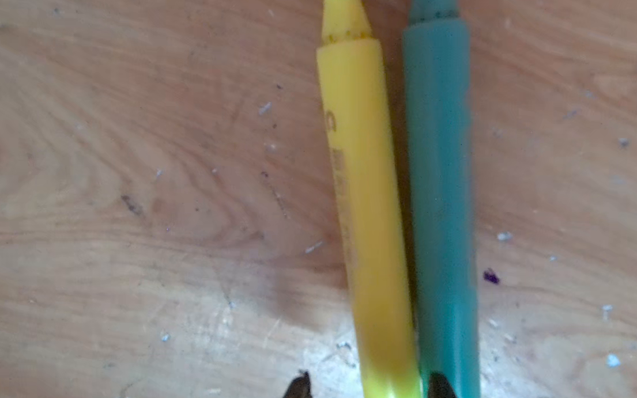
How far away from the viewer does point (287, 158) sit? Use inches. 4.0 in
How far away from the viewer does the yellow pen at (362, 213) sit? Use inches. 3.5 in
How far away from the viewer does the green pen at (440, 202) sit? Use inches. 3.4 in
How far away from the viewer does point (2, 395) sit? Use inches. 5.2 in
How far away from the viewer does point (523, 218) sit? Use inches. 3.9 in
How far away from the viewer does point (580, 287) sit? Use inches. 4.0 in
